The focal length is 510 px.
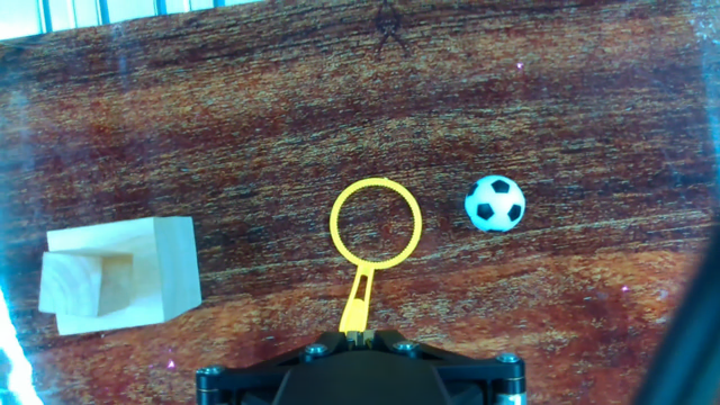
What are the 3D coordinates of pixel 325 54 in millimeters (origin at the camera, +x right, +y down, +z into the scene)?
(-25, -100, 327)

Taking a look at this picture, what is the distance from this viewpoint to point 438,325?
0.323m

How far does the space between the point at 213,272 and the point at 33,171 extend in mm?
135

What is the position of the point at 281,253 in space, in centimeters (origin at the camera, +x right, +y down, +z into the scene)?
(-5.3, 2.8, 32.7)

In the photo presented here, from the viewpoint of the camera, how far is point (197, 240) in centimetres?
32.8

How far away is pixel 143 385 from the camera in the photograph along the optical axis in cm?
32.8

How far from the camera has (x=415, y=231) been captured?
32.2cm

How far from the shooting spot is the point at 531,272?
0.322m

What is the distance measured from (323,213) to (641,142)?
205 mm

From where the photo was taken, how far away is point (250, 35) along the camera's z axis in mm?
328

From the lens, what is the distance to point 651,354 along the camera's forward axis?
318 mm

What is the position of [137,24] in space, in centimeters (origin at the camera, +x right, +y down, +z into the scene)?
(-14.7, -12.0, 33.0)

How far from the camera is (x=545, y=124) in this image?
0.322 m

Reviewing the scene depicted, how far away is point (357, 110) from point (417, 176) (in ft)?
0.188

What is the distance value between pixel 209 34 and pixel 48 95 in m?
0.113

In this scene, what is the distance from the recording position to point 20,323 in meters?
0.331

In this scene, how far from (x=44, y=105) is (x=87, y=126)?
32mm
